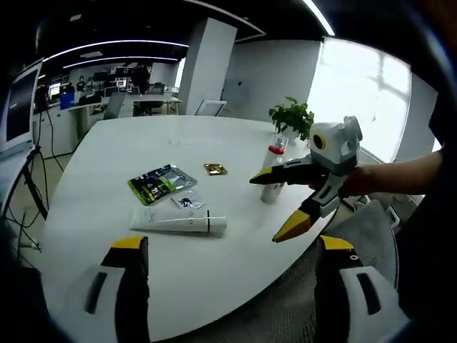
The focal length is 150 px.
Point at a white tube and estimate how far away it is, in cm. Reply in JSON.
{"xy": [178, 222], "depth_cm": 25.1}
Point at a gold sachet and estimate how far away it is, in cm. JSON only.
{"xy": [215, 169], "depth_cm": 48.3}
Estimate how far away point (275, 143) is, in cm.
38.5
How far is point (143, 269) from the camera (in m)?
0.06
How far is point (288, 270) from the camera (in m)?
0.22
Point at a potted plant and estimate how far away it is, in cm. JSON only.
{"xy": [291, 118], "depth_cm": 97.9}
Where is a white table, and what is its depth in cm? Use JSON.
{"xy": [136, 143], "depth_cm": 52.6}
